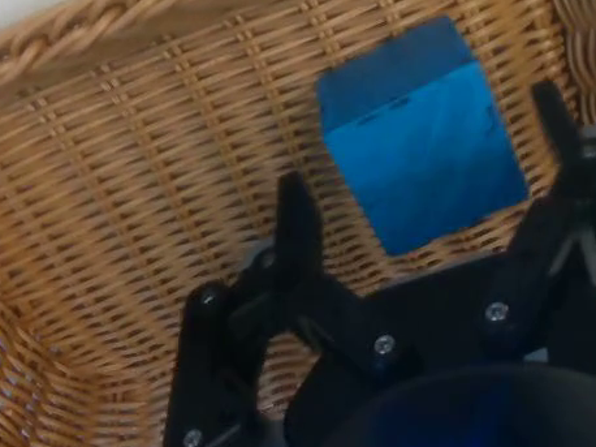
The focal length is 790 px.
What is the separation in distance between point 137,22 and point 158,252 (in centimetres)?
11.2

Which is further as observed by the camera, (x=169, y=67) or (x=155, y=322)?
(x=155, y=322)

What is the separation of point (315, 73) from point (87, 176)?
94 millimetres

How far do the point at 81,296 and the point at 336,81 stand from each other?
0.465 ft

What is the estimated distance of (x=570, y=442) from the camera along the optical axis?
107mm

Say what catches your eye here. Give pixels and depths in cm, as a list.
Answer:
- wicker basket [91, 210]: 31.2 cm
- blue cube [423, 134]: 23.9 cm

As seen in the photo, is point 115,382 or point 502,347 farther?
point 115,382

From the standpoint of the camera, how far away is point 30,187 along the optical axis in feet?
1.010

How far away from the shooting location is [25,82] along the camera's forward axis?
0.875 feet

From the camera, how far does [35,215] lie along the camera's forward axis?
0.314 m

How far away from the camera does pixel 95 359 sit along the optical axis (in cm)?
34.7

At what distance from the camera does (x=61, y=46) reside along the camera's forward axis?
0.235m

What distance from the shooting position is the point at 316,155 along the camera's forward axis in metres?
0.301

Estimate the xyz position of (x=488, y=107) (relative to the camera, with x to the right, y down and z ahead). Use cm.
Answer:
(5.6, -3.4, 23.4)

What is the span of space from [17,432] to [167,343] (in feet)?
0.225

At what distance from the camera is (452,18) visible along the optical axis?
0.904 ft

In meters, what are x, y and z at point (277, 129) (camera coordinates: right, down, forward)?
(-0.007, -0.035, 0.296)

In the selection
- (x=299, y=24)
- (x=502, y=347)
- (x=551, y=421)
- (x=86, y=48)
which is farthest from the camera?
(x=299, y=24)
